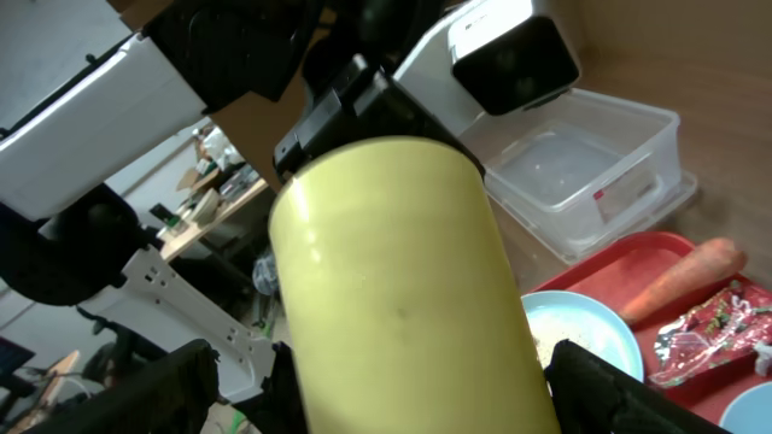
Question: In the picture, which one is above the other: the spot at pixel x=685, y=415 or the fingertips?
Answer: The fingertips.

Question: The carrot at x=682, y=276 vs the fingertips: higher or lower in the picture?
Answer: Higher.

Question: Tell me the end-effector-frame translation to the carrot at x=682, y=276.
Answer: Right: 29.2cm, down: 14.1cm, forward: 25.2cm.

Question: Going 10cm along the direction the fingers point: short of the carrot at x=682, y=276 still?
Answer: Yep.

